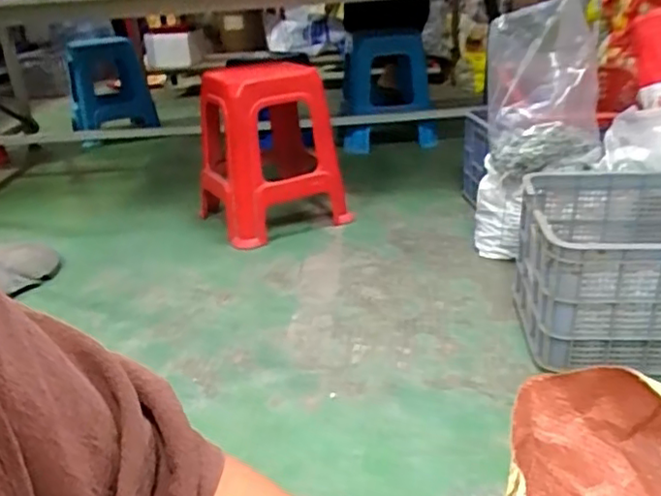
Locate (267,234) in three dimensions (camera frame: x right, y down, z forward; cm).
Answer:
(-18.5, -3.9, 188.1)

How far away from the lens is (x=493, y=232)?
66.77 inches

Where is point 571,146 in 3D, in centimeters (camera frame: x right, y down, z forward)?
(63.0, -26.5, 166.1)

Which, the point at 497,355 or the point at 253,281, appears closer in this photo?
the point at 497,355

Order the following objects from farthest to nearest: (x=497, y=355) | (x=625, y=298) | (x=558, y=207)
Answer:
(x=558, y=207), (x=497, y=355), (x=625, y=298)

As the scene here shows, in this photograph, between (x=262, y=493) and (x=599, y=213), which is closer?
(x=262, y=493)

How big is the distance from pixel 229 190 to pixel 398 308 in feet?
1.958

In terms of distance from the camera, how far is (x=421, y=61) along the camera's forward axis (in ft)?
6.868

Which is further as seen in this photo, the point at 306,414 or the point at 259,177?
the point at 259,177

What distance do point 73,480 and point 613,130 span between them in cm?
163.2

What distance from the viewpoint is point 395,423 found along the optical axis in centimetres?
113.4

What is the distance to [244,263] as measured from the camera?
1.779 metres

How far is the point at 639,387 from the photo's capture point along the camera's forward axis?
0.477 metres

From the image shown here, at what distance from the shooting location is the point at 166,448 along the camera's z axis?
0.270 meters

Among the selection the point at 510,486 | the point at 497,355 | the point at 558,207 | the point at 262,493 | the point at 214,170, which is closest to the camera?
the point at 262,493

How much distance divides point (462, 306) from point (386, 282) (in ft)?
0.719

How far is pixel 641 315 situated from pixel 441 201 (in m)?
0.969

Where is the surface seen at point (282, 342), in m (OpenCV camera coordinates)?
(-0.104, 0.205, 1.376)

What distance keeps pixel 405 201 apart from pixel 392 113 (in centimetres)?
58.2

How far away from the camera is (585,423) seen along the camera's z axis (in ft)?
1.707

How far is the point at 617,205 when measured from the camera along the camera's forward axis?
1.449 metres

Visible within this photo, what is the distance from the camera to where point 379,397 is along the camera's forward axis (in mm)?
1210

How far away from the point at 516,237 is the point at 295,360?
2.219ft
